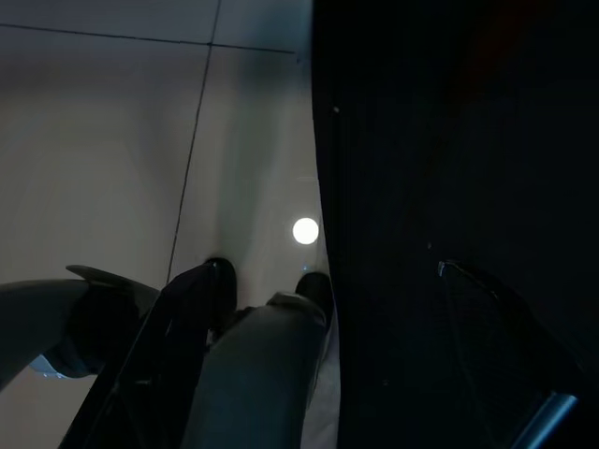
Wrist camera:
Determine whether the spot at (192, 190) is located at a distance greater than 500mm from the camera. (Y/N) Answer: Y
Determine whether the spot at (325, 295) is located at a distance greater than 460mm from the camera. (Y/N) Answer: Y
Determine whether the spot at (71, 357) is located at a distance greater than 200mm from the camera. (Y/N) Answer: Y
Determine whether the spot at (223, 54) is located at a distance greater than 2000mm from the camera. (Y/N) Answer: N
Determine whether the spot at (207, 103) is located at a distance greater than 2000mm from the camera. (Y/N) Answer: N
